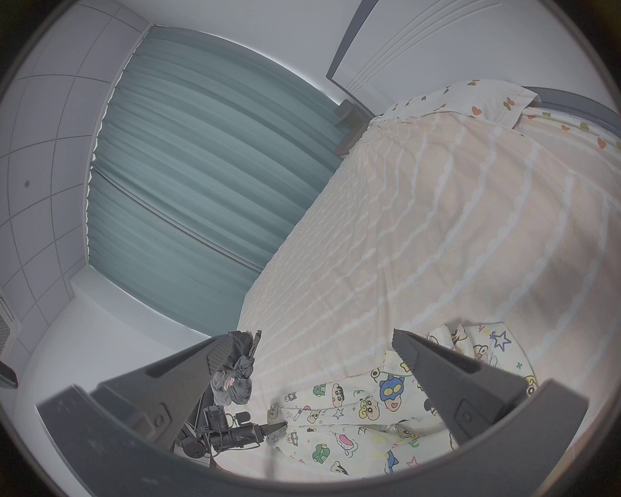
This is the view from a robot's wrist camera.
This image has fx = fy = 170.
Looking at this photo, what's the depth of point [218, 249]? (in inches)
65.6 inches
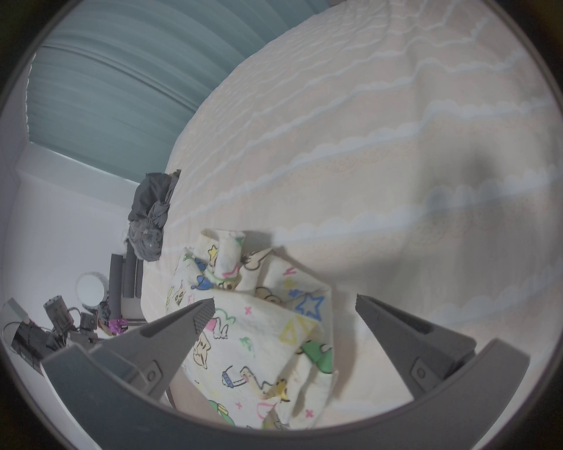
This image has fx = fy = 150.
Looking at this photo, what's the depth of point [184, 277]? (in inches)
7.4 inches
